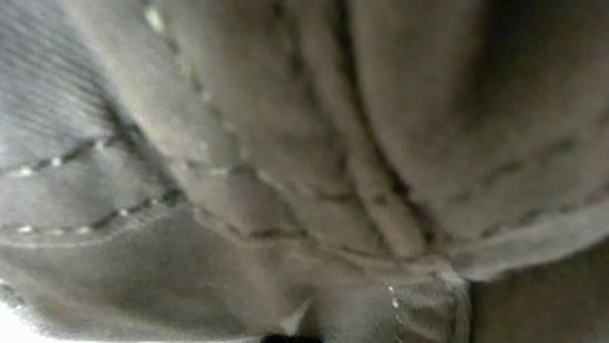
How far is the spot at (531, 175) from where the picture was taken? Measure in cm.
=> Roughly 6.5 cm from the viewpoint.
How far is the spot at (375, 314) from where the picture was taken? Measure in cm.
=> Roughly 9.1 cm from the viewpoint.
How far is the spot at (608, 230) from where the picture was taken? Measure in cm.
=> Roughly 7.3 cm from the viewpoint.
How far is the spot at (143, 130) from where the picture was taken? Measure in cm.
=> Roughly 7.0 cm from the viewpoint.
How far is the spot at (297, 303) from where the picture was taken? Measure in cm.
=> Roughly 9.2 cm from the viewpoint.
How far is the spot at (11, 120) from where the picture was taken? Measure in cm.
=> Roughly 6.8 cm from the viewpoint.
